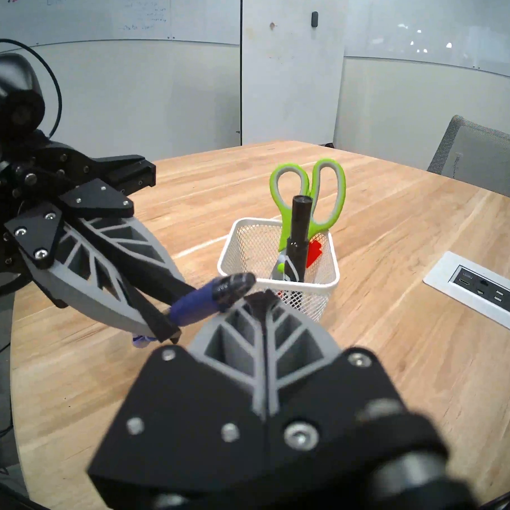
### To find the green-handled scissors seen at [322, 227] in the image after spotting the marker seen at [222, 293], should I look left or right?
right

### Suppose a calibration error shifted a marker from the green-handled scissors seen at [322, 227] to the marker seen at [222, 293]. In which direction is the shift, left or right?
left

